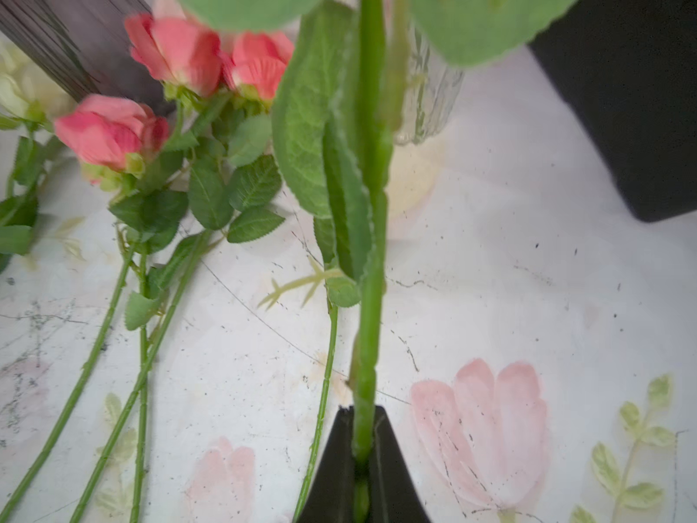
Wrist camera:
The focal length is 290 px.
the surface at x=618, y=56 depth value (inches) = 7.7
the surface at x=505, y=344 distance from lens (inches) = 9.1
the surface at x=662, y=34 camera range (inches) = 6.5
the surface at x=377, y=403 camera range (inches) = 9.2
